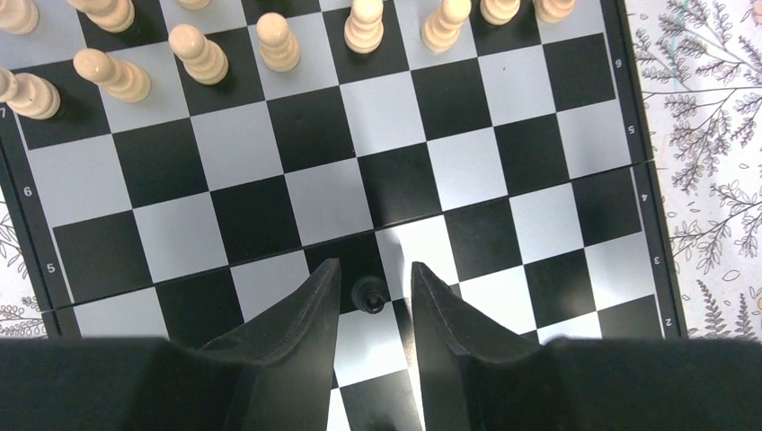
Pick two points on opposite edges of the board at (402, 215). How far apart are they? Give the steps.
Physical size ≈ 28.4 cm
Edges: (13, 215), (660, 215)
Size in pixels = 660 - 13 = 647 px
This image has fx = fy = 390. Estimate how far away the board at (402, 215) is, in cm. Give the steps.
Depth = focal length × physical size / size in pixels = 390 × 28.4 / 647 = 17.1 cm
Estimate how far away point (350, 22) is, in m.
0.15
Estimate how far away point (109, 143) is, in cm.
15.5
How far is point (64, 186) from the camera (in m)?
0.15
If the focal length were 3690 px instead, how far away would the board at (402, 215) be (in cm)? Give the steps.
Depth = focal length × physical size / size in pixels = 3690 × 28.4 / 647 = 162.0 cm
